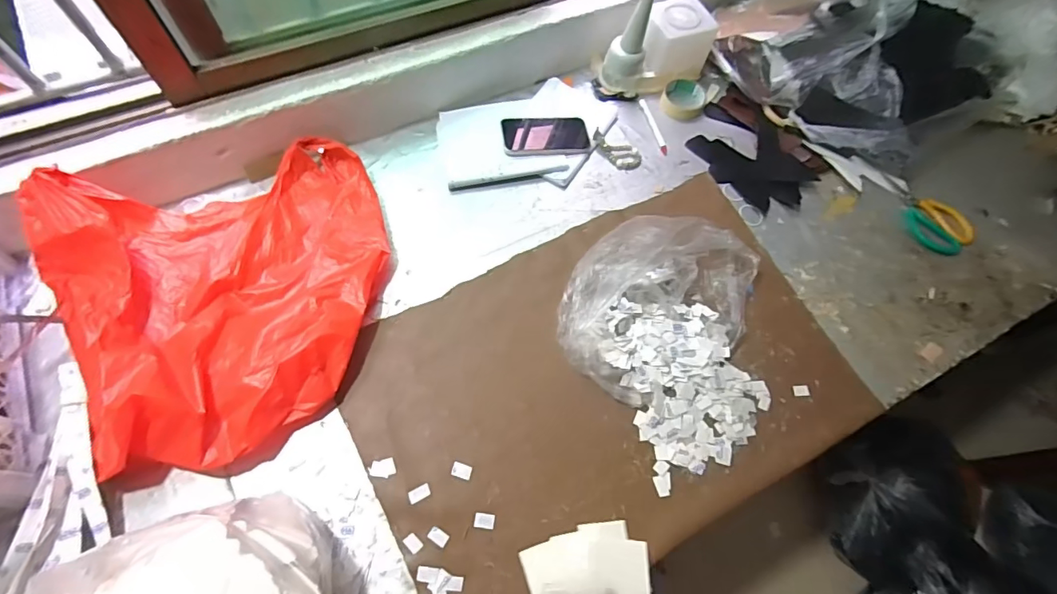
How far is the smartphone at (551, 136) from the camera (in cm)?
87.1
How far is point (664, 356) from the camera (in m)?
0.650
